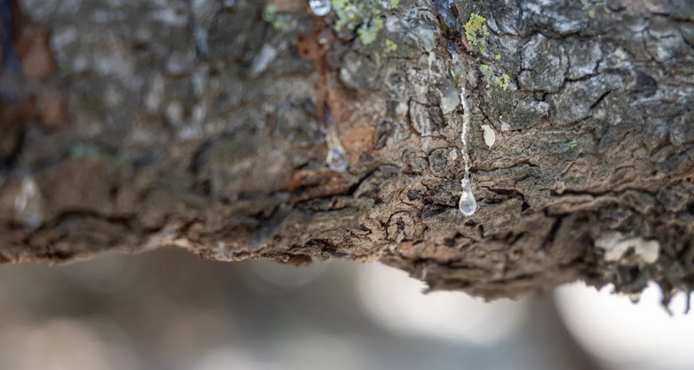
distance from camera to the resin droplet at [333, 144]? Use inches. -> Approx. 6.8 in
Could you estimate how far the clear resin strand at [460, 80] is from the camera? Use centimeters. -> Approx. 18.4 cm
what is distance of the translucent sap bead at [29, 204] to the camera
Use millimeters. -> Approx. 153 mm
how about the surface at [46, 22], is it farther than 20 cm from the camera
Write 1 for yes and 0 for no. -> 0
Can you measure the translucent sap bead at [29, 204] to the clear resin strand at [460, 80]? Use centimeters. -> Approx. 12.3 cm
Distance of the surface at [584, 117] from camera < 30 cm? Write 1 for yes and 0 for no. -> 1
